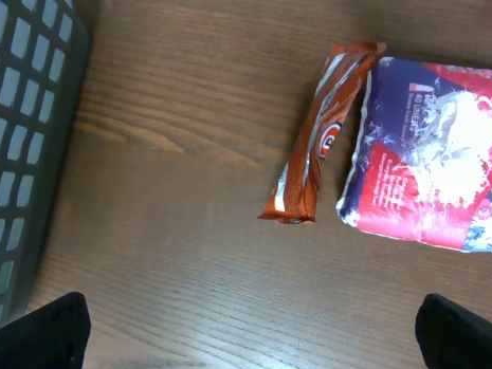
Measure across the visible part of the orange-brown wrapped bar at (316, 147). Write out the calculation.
Physical size ≈ 17.3 cm
Endpoints: (284, 223), (362, 42)
Size in pixels = √((362 − 284)² + (223 − 42)²) = 197 px
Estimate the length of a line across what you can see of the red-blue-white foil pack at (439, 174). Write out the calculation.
Physical size ≈ 13.4 cm
Endpoints: (426, 244), (460, 66)
Size in pixels = √((460 − 426)² + (244 − 66)²) = 181 px
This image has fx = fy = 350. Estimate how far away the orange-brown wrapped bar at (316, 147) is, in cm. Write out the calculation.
Distance = focal length × physical size / size in pixels = 350 × 17.3 / 197 = 30.7 cm
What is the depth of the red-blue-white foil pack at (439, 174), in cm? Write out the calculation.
Distance = focal length × physical size / size in pixels = 350 × 13.4 / 181 = 25.9 cm
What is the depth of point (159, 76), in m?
0.339
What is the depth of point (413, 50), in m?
0.311
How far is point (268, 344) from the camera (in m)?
0.304
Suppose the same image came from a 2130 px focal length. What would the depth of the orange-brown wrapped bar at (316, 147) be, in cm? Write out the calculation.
Distance = focal length × physical size / size in pixels = 2130 × 17.3 / 197 = 187.1 cm
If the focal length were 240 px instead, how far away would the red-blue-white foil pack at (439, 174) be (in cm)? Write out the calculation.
Distance = focal length × physical size / size in pixels = 240 × 13.4 / 181 = 17.8 cm
